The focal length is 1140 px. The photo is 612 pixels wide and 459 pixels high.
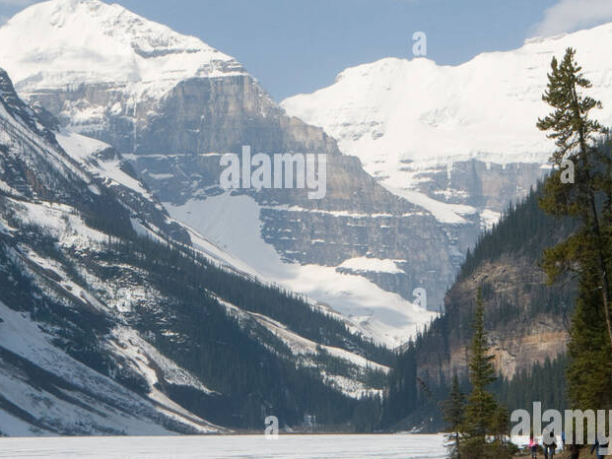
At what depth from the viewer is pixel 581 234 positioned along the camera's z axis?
48146 mm

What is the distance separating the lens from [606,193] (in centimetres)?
5940

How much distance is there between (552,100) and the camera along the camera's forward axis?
147 feet

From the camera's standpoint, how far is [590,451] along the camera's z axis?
177ft

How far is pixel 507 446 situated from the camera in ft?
170

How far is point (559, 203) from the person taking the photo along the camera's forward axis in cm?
4493

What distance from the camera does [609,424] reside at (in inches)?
1925
